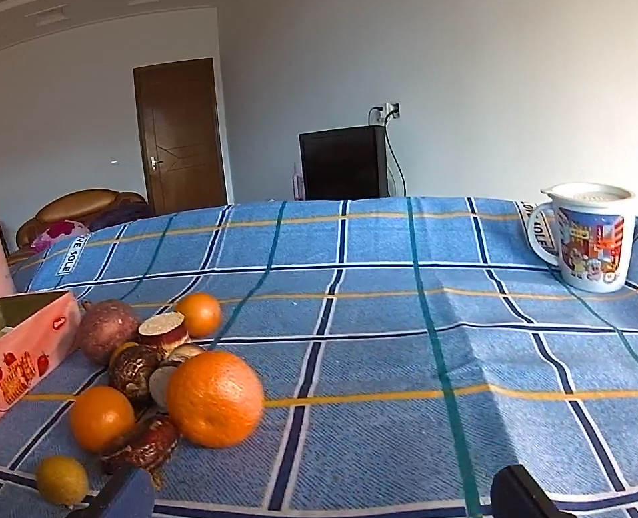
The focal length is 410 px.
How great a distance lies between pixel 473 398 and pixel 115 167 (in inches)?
178.30

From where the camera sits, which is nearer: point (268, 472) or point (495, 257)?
point (268, 472)

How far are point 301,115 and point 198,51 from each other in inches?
94.72

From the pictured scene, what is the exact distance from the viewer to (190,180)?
445.0cm

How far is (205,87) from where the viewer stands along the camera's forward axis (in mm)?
4284

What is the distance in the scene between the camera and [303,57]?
8.135ft

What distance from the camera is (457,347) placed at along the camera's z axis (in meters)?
0.245

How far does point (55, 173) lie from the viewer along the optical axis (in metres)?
3.624

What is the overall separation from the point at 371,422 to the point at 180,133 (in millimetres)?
4644

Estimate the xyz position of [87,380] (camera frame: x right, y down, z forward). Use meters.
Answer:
(-0.166, 0.078, 0.248)

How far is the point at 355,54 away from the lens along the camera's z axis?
6.433 ft

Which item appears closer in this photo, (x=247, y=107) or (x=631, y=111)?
(x=631, y=111)

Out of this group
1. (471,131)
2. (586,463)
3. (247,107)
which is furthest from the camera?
(247,107)

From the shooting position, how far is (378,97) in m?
1.871

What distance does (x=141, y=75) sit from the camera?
3.915m

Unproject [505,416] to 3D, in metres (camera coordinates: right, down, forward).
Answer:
(0.091, 0.072, 0.173)

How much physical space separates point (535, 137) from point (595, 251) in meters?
1.026

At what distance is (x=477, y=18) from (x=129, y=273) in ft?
4.697

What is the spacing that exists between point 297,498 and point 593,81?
4.267ft

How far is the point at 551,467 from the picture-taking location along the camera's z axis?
140mm

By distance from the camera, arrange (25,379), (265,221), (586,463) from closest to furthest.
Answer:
(586,463) < (25,379) < (265,221)

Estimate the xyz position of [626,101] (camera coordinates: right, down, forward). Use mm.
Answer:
(838, -502, 852)
